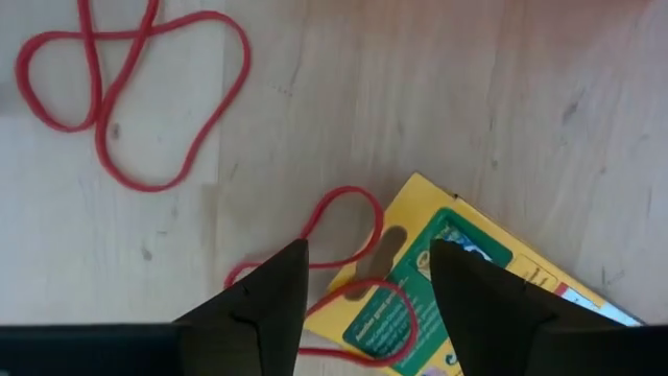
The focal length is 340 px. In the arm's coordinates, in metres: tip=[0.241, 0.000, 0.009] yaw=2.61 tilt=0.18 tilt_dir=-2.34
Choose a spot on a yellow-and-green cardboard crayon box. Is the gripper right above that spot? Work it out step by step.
Yellow-and-green cardboard crayon box: pixel (365, 323)
Going straight down, the gripper lands at: (361, 234)
Error right in the picture ≈ 0.002 m
Error up in the picture ≈ -0.035 m
Picture right, in the arm's axes = (cos(yaw), sin(yaw)) = (cos(2.61), sin(2.61)) = (-0.862, 0.507)
Picture up, in the arm's axes = (-sin(yaw), cos(yaw)) = (-0.507, -0.862)
Move = error right × picture right + error up × picture up = 0.002 × (-0.862, 0.507) + (-0.035) × (-0.507, -0.862) = (0.016, 0.031) m
Goal = tip + move = (0.241, 0.000) + (0.016, 0.031) = (0.257, 0.031) m
Length of the move = √(0.016² + 0.031²) = 0.035 m
Lined up (within 0.02 m)? 0.035 ≥ 0.02, so no
